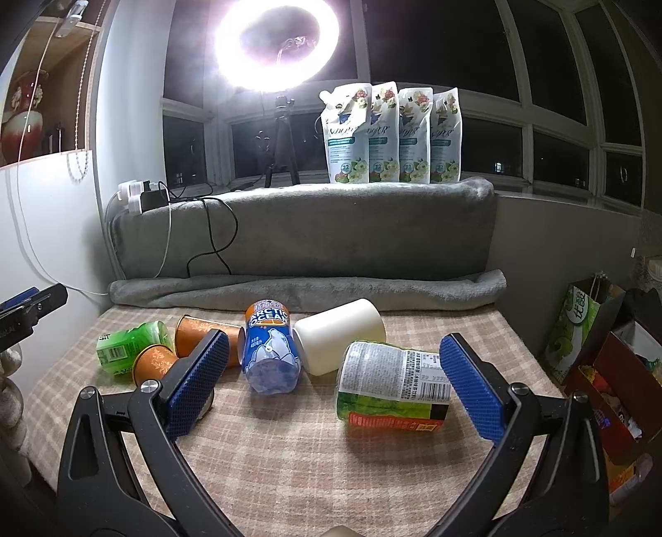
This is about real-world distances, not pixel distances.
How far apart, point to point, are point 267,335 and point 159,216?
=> Approximately 0.369 meters.
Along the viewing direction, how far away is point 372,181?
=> Around 0.508 meters.
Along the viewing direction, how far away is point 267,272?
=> That's 0.450 meters.
